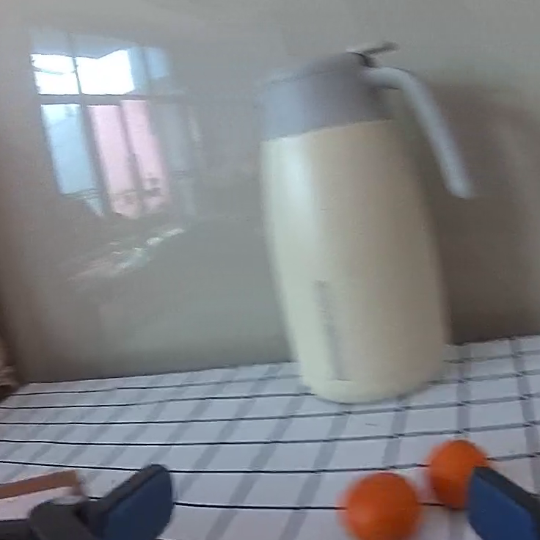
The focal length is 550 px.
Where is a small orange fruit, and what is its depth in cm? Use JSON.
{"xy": [381, 506], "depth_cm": 25.8}
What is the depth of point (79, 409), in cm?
54.7
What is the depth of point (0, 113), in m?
0.584
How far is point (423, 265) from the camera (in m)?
0.416
